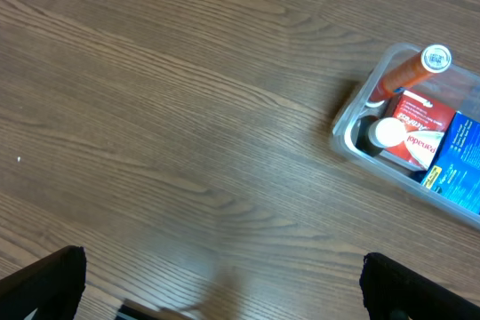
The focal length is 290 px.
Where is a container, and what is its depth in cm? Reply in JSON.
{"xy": [461, 89], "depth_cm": 33.3}
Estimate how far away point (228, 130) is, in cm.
41.5
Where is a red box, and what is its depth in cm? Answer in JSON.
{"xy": [426, 115], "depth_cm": 36.6}
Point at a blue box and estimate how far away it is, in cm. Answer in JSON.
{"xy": [467, 167], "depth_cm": 35.7}
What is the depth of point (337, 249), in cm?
40.4
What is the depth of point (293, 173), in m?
0.409
